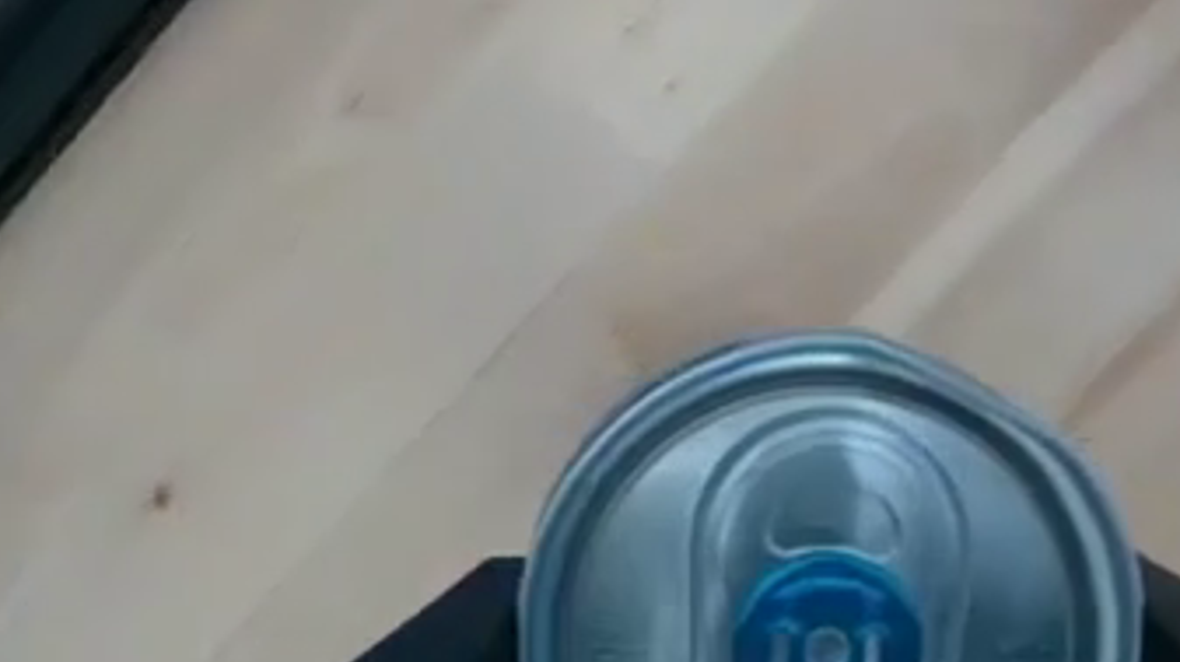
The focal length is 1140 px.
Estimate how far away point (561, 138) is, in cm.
22.3
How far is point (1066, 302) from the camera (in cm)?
21.5
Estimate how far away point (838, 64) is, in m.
0.217
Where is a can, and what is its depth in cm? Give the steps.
Location: (835, 576)
Edge pixels: (523, 640), (1136, 640)
Span in pixels = 1136 - 523 = 613 px
Physical span: about 4.5 cm
Depth = focal length * physical span / span in pixels = 1140 * 4.5 / 613 = 8.4 cm
